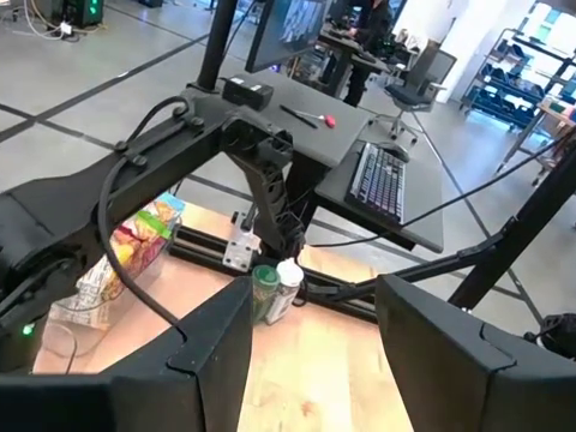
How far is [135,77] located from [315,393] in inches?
144.43

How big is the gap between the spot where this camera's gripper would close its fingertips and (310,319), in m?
0.62

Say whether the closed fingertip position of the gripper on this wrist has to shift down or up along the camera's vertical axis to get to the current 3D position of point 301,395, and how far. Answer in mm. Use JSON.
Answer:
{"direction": "down", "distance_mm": 245}

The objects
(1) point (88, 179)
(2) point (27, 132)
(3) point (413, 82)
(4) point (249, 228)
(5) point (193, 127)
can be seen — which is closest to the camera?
(1) point (88, 179)

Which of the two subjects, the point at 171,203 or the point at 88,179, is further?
the point at 171,203

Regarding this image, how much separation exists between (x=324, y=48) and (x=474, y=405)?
374.2cm

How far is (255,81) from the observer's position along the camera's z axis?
42.41 inches

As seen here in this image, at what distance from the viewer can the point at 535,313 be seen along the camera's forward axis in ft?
8.94

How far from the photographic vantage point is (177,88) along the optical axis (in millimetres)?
3727

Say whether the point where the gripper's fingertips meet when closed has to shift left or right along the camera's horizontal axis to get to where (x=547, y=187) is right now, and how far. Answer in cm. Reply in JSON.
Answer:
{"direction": "right", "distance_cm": 38.5}

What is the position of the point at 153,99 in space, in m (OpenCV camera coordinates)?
(-1.177, -1.018, 3.351)

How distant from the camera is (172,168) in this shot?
324mm

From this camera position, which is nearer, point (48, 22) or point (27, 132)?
point (27, 132)

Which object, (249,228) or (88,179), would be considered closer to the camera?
(88,179)

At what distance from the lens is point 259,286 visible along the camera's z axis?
59.0cm

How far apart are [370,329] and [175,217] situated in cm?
41.6

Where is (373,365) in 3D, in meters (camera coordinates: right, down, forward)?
(0.147, 0.258, 0.671)

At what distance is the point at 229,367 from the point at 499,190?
4971mm

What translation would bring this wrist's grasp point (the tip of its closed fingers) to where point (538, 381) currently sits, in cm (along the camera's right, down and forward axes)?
(2.5, 0.1, -6.0)

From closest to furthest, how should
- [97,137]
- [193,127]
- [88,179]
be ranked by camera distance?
1. [88,179]
2. [193,127]
3. [97,137]

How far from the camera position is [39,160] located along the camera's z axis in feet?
7.03

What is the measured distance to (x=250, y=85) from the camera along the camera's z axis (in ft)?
3.41

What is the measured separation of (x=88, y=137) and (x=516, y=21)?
5072 mm

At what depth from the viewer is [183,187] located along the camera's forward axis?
2.49m

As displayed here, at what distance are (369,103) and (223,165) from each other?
9.042 ft

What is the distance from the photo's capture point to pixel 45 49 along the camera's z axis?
132.33 inches

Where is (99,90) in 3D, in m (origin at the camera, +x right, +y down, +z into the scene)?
(-1.542, -1.022, 3.115)
